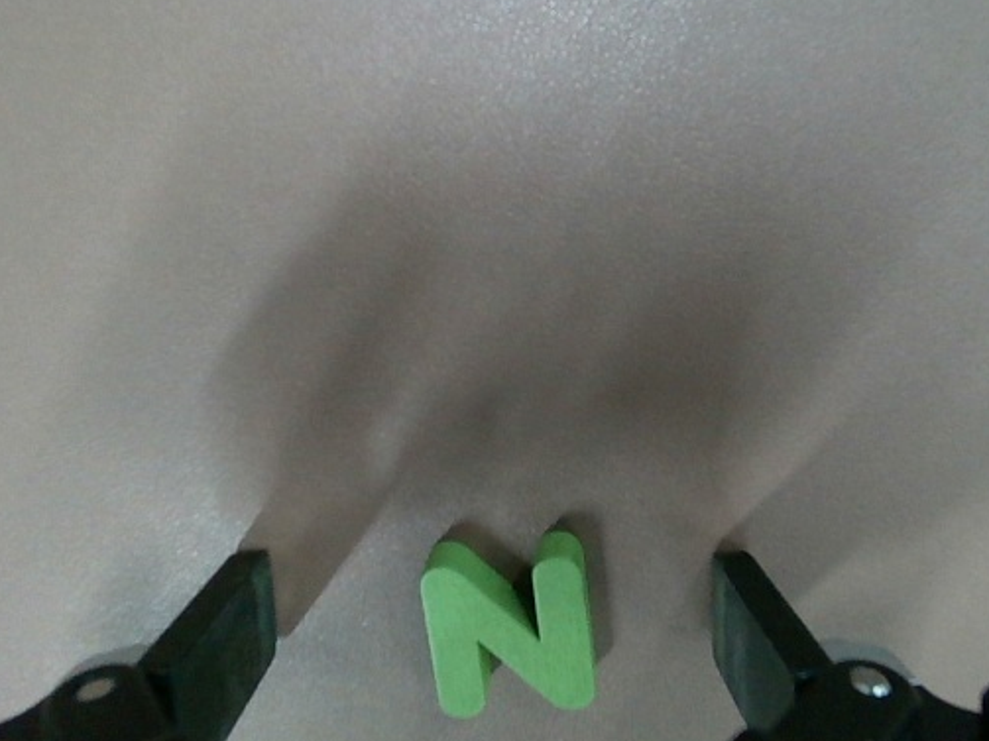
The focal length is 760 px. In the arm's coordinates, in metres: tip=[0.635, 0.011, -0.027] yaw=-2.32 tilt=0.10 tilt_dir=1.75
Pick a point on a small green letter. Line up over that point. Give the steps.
Small green letter: pixel (478, 622)
Going straight down, the gripper lands at: (496, 563)
Gap right in the image ≈ 0.000 m
Gap up in the image ≈ 0.006 m (as if seen from straight overhead; perspective puts the point's pixel below the landing spot)
Image right, in the arm's axes = (cos(yaw), sin(yaw)) = (cos(-2.32), sin(-2.32)) = (-0.681, -0.732)
Image up, in the arm's axes = (-sin(yaw), cos(yaw)) = (0.732, -0.681)
Move = gap right × image right + gap up × image up = 0.000 × (-0.681, -0.732) + 0.006 × (0.732, -0.681) = (0.004, -0.004) m
Goal = tip + move = (0.635, 0.011) + (0.004, -0.004) = (0.639, 0.007) m
Distance to move = √(0.004² + (-0.004)²) = 0.006 m
Lined up before moving (within 0.02 m)? 0.006 < 0.02, so yes
